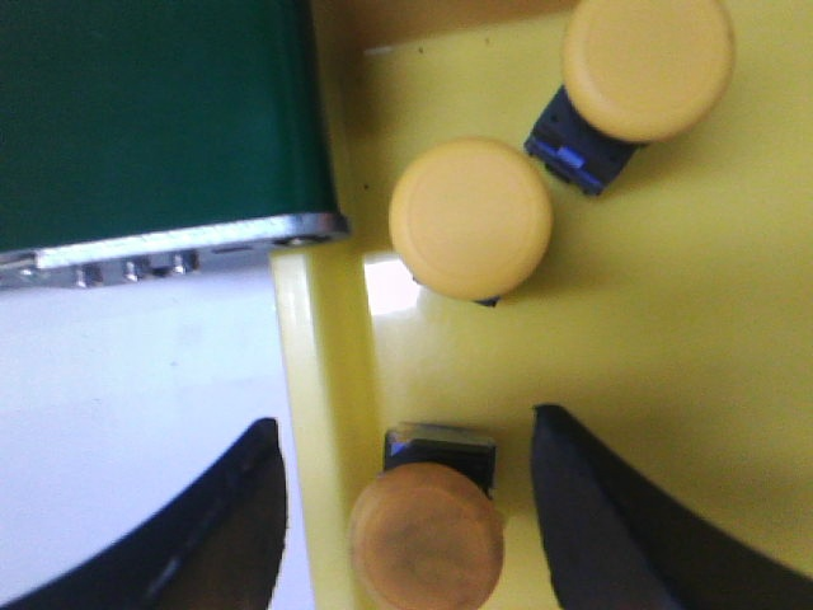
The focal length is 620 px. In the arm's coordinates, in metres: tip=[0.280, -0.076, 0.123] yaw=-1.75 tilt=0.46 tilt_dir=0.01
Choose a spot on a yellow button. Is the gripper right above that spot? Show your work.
Yellow button: pixel (648, 62)
Going straight down, the gripper lands at: (444, 406)
Error right in the image ~ 0.053 m
Error up in the image ~ 0.086 m
Image right, in the arm's axes = (cos(yaw), sin(yaw)) = (cos(-1.75), sin(-1.75)) = (-0.178, -0.984)
Image up, in the arm's axes = (-sin(yaw), cos(yaw)) = (0.984, -0.178)
Move = error right * image right + error up * image up = 0.053 * (-0.178, -0.984) + 0.086 * (0.984, -0.178) = (0.075, -0.067) m
New position = tip + move = (0.280, -0.076) + (0.075, -0.067) = (0.355, -0.143) m
Distance to move = sqrt(0.075**2 + (-0.067)**2) = 0.101 m
Lined up (within 0.02 m)? 0.101 >= 0.02, so no
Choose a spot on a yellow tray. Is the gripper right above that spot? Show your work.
Yellow tray: pixel (662, 320)
Going straight down, the gripper lands at: (444, 406)
Error right in the image ~ 0.076 m
Error up in the image ~ 0.029 m
Image right, in the arm's axes = (cos(yaw), sin(yaw)) = (cos(-1.75), sin(-1.75)) = (-0.178, -0.984)
Image up, in the arm's axes = (-sin(yaw), cos(yaw)) = (0.984, -0.178)
Move = error right * image right + error up * image up = 0.076 * (-0.178, -0.984) + 0.029 * (0.984, -0.178) = (0.015, -0.080) m
New position = tip + move = (0.280, -0.076) + (0.015, -0.080) = (0.295, -0.156) m
Distance to move = sqrt(0.015**2 + (-0.080)**2) = 0.081 m
Lined up (within 0.02 m)? 0.081 >= 0.02, so no
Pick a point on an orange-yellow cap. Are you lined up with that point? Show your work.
Orange-yellow cap: pixel (424, 526)
Going straight down, the gripper lands at: (444, 406)
Error right in the image ~ -0.002 m
Error up in the image ~ -0.022 m
Image right, in the arm's axes = (cos(yaw), sin(yaw)) = (cos(-1.75), sin(-1.75)) = (-0.178, -0.984)
Image up, in the arm's axes = (-sin(yaw), cos(yaw)) = (0.984, -0.178)
Move = error right * image right + error up * image up = -0.002 * (-0.178, -0.984) + (-0.022) * (0.984, -0.178) = (-0.021, 0.006) m
New position = tip + move = (0.280, -0.076) + (-0.021, 0.006) = (0.259, -0.070) m
Distance to move = sqrt((-0.021)**2 + 0.006**2) = 0.022 m
Lined up (within 0.02 m)? 0.022 >= 0.02, so no
